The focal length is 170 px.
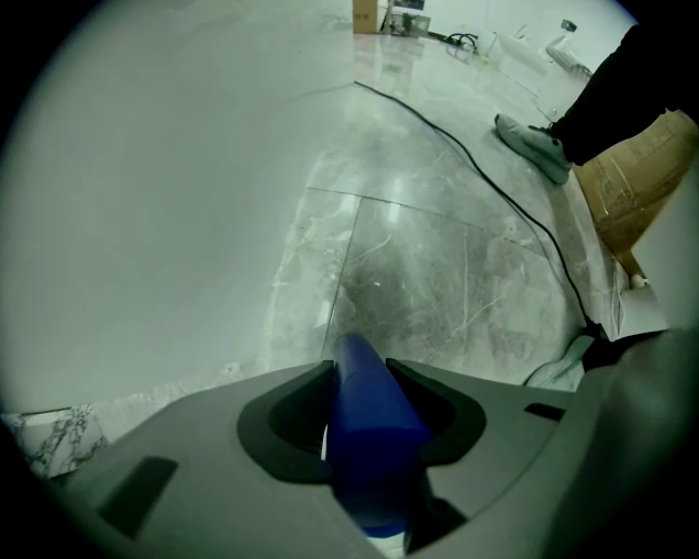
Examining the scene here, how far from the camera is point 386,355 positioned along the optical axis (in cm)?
21.3

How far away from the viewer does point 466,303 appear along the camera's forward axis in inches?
8.64

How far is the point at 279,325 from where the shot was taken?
0.221 m

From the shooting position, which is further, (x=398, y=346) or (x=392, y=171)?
(x=392, y=171)

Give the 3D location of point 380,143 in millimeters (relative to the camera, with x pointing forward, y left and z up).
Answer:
(277, -61, 276)

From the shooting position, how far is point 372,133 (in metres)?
0.283

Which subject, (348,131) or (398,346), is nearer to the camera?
(398,346)

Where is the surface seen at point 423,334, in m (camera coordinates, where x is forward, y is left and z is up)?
(0.217, -0.105, -0.078)

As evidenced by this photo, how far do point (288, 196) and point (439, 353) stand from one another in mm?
331

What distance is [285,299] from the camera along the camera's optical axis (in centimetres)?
22.7

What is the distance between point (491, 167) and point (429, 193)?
8.35 inches

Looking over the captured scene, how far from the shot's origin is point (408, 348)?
21.4 cm

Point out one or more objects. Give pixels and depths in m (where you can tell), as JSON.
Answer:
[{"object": "blue bottle", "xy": [373, 437]}, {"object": "cardboard box", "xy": [634, 180]}, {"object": "grey marble floor", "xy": [437, 272], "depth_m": 0.230}, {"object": "shoe", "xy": [532, 145]}]

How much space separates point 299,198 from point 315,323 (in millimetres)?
203

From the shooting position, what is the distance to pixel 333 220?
0.247 meters

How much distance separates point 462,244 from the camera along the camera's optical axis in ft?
0.771

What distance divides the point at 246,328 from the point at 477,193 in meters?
0.458
